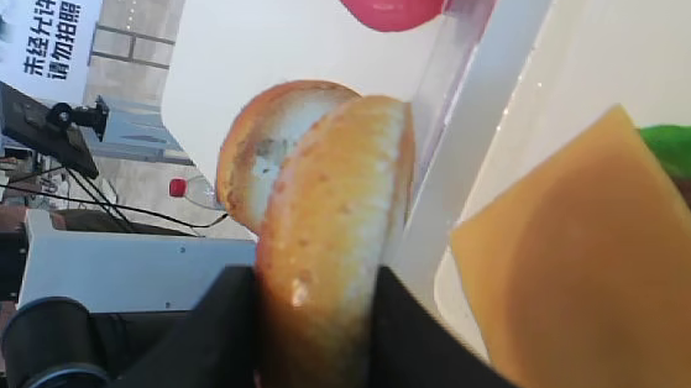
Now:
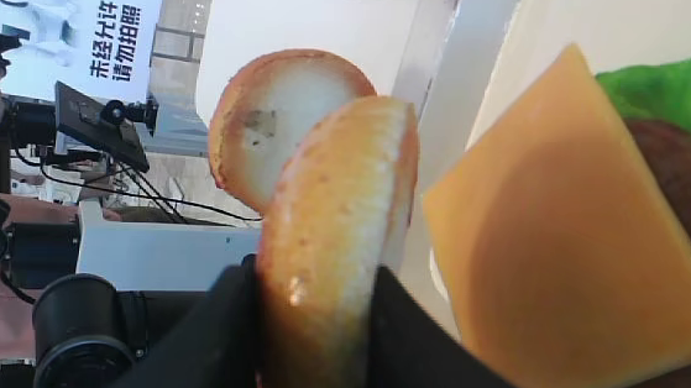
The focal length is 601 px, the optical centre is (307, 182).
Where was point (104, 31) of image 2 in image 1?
[40, 27]
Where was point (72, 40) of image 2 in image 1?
[5, 35]
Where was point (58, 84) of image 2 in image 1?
[0, 84]
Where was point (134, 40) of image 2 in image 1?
[72, 37]
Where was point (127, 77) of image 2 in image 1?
[64, 75]
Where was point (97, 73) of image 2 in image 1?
[31, 70]
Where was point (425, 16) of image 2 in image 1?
[441, 57]
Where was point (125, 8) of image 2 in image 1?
[64, 4]
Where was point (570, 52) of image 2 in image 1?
[615, 111]
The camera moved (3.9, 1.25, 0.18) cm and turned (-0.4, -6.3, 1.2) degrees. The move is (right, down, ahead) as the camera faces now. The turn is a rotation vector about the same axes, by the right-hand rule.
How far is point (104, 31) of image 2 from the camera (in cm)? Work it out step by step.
Match in image 1: (40, 27)
Lens distortion: small
With the camera's turn undone = (40, 27) rotated by (0.4, 6.3, -1.2) degrees = (112, 34)
Parallax in x = 112 − 104 = 8 px, too small to triangulate
Estimated depth ≈ 252.0 cm
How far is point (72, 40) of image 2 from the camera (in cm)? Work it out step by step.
Match in image 1: (5, 35)
Lens distortion: small
With the camera's turn undone = (5, 35) rotated by (0.4, 6.3, -1.2) degrees = (80, 43)
Parallax in x = 80 − 72 = 8 px, too small to triangulate
Estimated depth ≈ 248.9 cm
